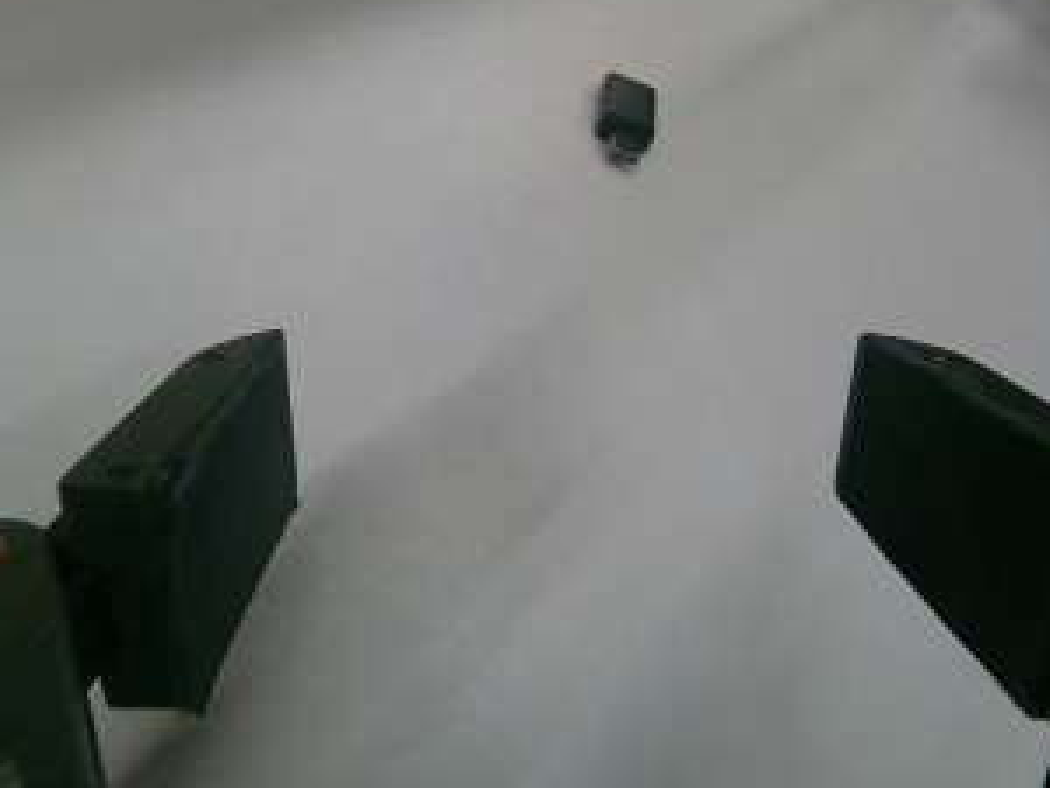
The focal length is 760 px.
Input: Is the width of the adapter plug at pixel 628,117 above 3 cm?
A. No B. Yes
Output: A. No
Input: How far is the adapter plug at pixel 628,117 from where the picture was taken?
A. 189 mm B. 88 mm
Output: A. 189 mm
